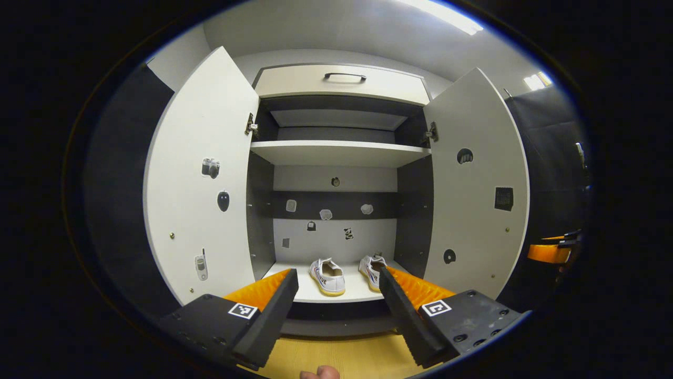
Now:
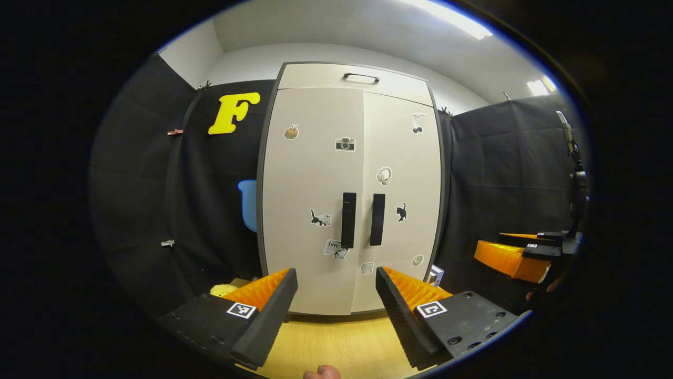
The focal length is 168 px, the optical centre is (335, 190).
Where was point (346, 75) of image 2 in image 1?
[327, 74]
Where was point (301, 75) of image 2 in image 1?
[278, 78]
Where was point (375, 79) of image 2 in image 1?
[361, 77]
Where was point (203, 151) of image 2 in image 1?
hidden
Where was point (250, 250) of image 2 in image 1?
hidden
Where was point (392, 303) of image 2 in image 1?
on the gripper
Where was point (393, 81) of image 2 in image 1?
[382, 79]
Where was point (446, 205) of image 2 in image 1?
hidden
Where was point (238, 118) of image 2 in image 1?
hidden
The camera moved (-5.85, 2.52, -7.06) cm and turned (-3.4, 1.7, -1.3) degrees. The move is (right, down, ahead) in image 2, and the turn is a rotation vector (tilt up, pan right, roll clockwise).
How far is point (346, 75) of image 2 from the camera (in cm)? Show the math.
In image 1: (327, 74)
Lens distortion: too large to triangulate
Depth by eye ~ 42.5 cm
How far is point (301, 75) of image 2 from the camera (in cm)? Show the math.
In image 1: (278, 78)
Lens distortion: too large to triangulate
Depth by eye ~ 41.9 cm
